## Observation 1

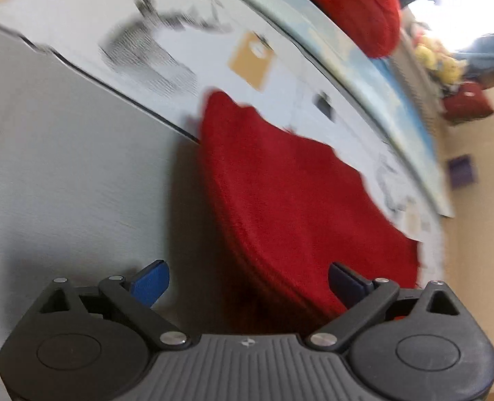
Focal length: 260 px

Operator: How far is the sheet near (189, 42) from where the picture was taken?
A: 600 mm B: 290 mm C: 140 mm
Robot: B
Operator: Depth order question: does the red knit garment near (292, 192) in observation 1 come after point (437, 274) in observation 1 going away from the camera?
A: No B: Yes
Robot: A
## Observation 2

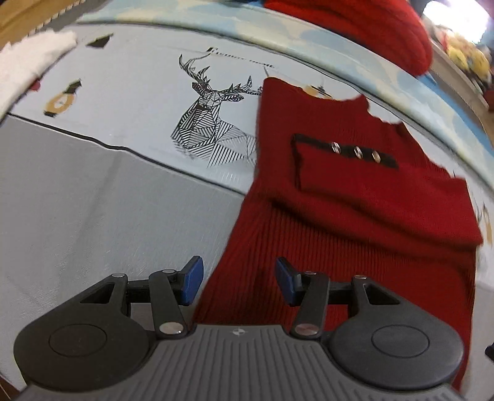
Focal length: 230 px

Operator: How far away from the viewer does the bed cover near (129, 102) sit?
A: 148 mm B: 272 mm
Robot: B
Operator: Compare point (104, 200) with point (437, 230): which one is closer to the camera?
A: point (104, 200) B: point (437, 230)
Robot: A
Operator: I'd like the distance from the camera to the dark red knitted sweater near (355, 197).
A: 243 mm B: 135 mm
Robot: A
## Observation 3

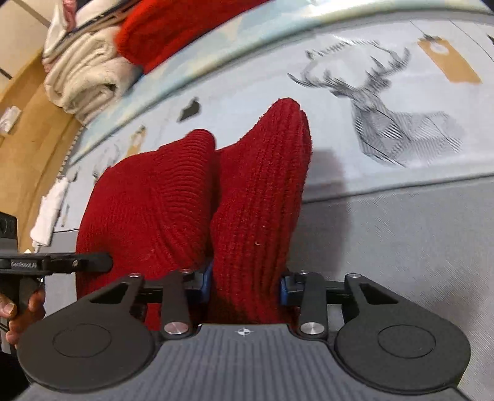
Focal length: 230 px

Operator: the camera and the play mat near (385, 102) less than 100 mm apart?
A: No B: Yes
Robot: A
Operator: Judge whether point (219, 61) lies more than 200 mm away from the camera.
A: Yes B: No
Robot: A
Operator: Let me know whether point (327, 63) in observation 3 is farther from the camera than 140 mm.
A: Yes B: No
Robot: A
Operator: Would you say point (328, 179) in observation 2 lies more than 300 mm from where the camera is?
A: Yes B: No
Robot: B
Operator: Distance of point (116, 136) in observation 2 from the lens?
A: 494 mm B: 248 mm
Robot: B
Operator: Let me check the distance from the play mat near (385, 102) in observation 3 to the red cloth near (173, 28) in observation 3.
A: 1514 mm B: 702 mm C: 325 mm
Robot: B
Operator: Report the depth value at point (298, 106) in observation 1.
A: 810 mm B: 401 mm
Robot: B
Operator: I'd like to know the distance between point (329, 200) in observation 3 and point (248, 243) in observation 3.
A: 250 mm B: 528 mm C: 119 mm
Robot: C
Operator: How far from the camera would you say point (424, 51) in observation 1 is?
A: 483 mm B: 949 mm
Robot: B
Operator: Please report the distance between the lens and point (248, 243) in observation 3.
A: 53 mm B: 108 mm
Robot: B
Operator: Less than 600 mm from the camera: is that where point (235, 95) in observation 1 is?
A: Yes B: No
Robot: A
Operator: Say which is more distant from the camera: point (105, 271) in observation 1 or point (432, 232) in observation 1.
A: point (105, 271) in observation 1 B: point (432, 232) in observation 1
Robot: B
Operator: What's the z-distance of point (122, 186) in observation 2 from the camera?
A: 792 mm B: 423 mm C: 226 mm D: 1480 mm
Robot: C
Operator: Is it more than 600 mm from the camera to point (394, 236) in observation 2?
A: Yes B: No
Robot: B
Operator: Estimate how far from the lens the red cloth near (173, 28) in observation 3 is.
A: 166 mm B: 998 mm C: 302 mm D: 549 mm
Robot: D
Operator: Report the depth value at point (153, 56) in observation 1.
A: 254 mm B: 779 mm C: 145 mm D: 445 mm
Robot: A
